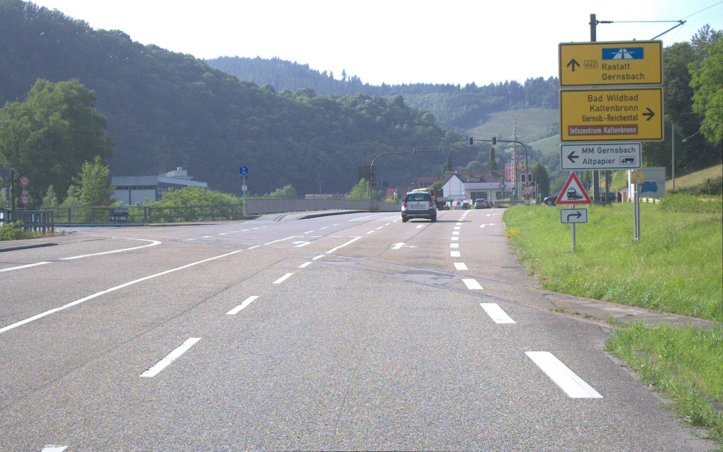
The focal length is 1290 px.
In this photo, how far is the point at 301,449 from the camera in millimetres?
7389

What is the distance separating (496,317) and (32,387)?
23.1 feet

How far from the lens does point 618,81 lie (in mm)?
28742

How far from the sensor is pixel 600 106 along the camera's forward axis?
28809mm

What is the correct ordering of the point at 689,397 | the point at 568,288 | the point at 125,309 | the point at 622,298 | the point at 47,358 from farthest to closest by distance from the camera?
the point at 568,288 > the point at 622,298 > the point at 125,309 > the point at 47,358 > the point at 689,397

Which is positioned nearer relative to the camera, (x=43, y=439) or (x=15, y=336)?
(x=43, y=439)

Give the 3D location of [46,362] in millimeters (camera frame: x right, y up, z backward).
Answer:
(-2650, -1191, -10943)

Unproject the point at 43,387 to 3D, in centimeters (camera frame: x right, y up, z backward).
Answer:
(-236, -123, -965)

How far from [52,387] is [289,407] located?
75.3 inches

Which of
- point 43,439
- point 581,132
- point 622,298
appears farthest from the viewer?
point 581,132

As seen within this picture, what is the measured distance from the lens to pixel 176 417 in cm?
843

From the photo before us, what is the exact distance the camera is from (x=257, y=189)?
77.2 meters

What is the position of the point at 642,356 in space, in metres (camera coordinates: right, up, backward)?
(2.51, -1.19, -11.41)

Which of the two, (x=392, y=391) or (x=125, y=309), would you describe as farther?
(x=125, y=309)

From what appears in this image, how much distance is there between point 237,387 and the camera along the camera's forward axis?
9744 mm

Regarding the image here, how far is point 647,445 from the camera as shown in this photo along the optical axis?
7.78 meters

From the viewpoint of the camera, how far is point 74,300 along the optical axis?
55.1 feet

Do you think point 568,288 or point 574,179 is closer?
point 568,288

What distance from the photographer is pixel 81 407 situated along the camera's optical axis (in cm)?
874

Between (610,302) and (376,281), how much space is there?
4572 mm

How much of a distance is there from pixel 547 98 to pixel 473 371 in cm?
1904

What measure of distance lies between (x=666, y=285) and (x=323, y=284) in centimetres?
523

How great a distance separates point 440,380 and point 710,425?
2.48m
